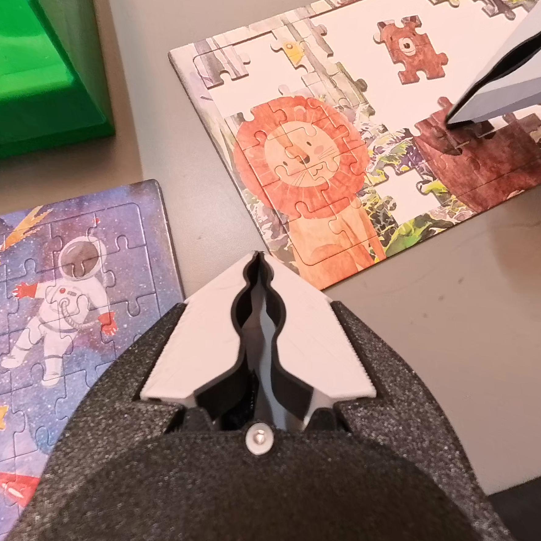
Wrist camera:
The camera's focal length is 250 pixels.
(1) Estimate, in the real 3D scene, the distance from the spot at column 270, row 386 to the spot at column 106, row 179. Report lengths in cm. Return JSON.
Solution: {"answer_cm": 17.0}
(2) Camera distance of the spot at column 270, row 386? Report lengths in cm. Return JSON.
Solution: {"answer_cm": 13.4}
(3) The spot at column 116, row 54 nearer to the lens than the spot at column 177, row 213? Return JSON.
Solution: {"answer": false}
(4) What's the 3D distance the spot at column 314, row 72 to the spot at column 126, row 269? Report lengths in cm. Return JSON.
Solution: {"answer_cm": 20.0}
